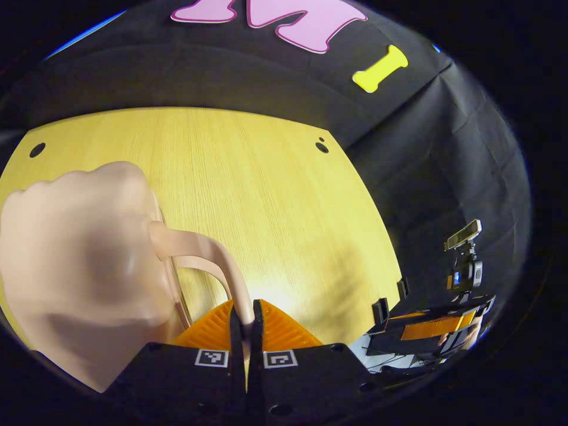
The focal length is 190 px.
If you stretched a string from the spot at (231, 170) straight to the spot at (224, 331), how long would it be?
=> Around 315 millimetres.
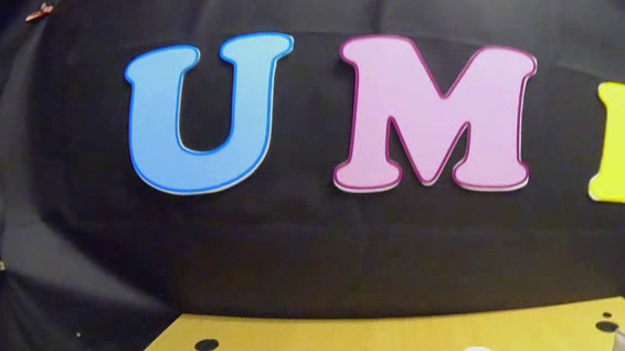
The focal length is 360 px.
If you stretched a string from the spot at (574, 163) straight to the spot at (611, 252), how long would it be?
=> Around 256 millimetres.
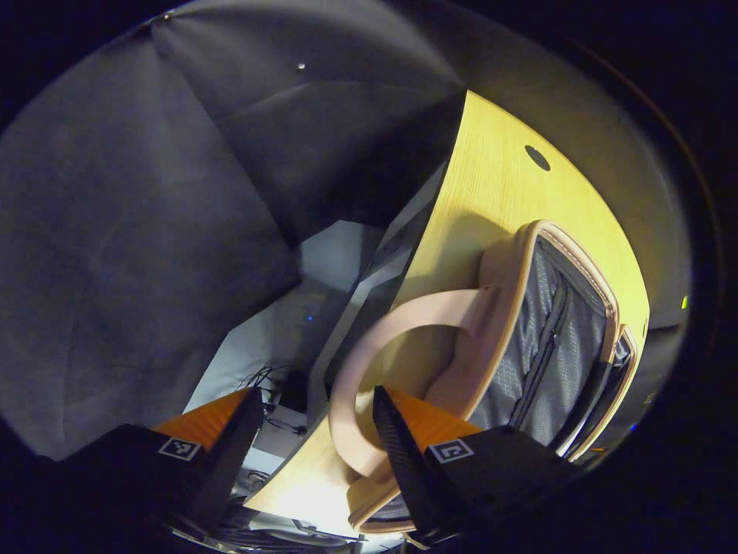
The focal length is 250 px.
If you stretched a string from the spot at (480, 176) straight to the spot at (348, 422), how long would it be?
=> Around 304 millimetres.
